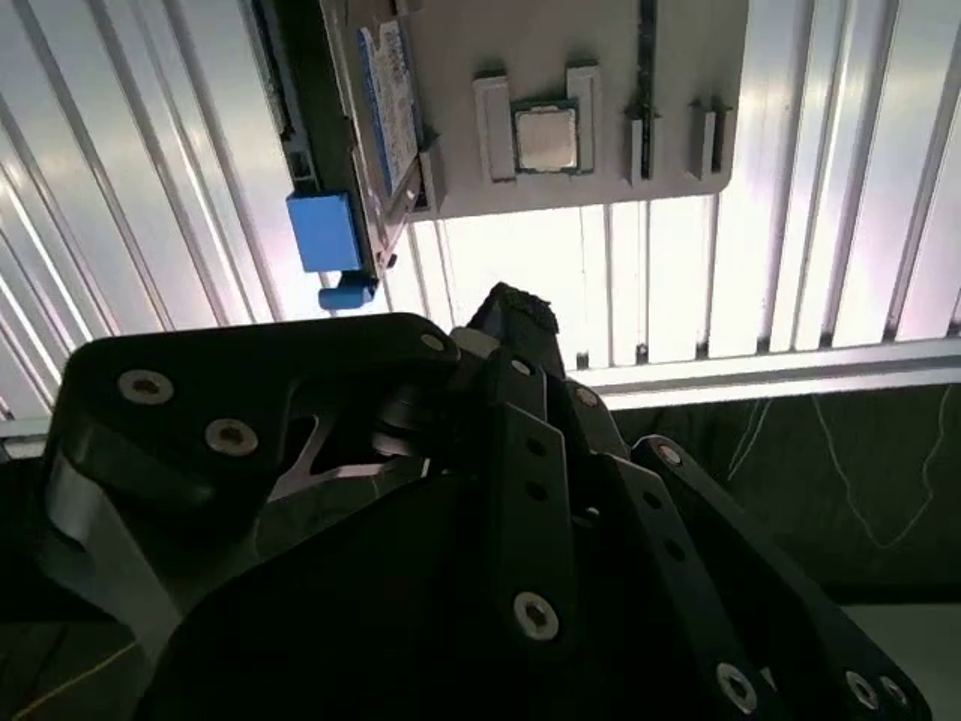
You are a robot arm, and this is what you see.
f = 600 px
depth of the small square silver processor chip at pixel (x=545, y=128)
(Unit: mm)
About 314 millimeters
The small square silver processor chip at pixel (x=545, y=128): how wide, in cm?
About 3.1 centimeters
